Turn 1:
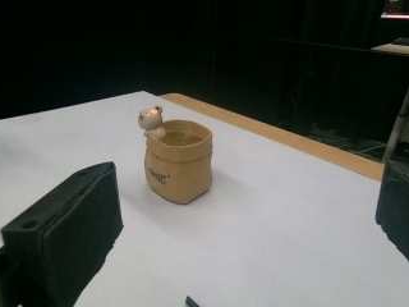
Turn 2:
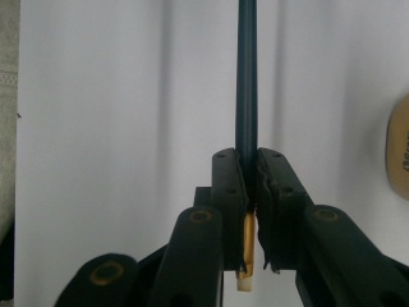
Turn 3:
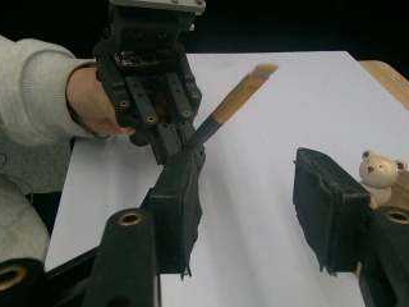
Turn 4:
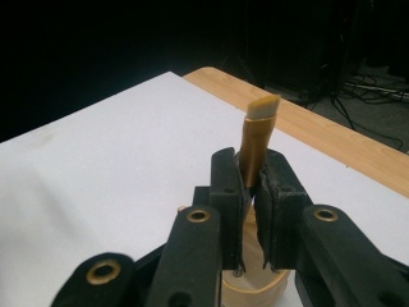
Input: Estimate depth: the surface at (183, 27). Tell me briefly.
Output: Its depth is about 120.6 cm.
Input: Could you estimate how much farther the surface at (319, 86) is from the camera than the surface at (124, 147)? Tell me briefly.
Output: About 112.6 cm.
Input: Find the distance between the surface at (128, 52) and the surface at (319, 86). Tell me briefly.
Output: They're about 106.4 cm apart.
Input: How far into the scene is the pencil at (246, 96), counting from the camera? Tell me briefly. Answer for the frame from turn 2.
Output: Somewhere near 8.7 cm.
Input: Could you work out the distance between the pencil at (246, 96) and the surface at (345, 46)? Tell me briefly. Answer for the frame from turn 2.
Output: About 14.7 cm apart.
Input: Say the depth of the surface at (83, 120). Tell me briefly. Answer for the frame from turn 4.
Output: Roughly 48.0 cm from the viewpoint.
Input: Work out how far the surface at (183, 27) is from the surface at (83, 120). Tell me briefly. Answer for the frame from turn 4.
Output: approx 88.3 cm
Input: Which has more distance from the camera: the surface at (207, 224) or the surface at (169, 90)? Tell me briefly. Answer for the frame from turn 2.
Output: It would be the surface at (169, 90).
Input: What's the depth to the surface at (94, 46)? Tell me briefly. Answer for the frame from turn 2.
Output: It's roughly 19.7 cm from the lens.
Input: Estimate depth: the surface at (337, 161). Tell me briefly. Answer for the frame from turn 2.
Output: I'd say 19.7 cm.
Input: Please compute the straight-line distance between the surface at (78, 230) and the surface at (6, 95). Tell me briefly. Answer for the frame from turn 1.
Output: It's about 100.3 cm.
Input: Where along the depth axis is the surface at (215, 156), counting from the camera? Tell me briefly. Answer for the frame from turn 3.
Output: Close to 34.1 cm.
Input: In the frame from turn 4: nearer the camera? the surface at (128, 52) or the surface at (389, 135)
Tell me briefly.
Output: Should be the surface at (128, 52).
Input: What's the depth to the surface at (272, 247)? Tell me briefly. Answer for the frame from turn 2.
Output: Its depth is about 7.5 cm.
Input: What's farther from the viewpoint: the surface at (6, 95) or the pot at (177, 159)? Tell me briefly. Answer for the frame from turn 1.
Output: the surface at (6, 95)
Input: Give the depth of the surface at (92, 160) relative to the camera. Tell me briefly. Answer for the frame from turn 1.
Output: Maybe 41.8 cm.
